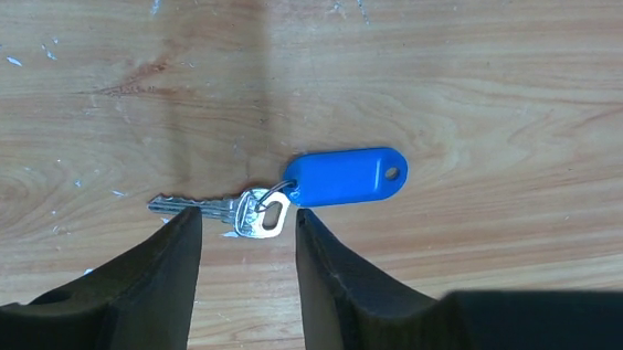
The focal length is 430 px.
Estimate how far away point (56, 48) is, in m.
0.128
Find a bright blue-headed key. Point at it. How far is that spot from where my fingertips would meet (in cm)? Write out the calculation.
Where the fingertips would meet: at (247, 219), depth ≈ 14.9 cm
Bright blue-headed key: at (361, 176), depth ≈ 16.3 cm
Forward = object depth − fingertip depth = 16.3 − 14.9 = 1.4 cm
Right of the fingertips ≈ 4.3 cm
Down from the fingertips ≈ -1.4 cm
Distance = √(forward² + right² + down²) = √(1.4² + 4.3² + (-1.4)²) = 4.7 cm
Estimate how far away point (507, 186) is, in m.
0.179
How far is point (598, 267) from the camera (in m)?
0.216
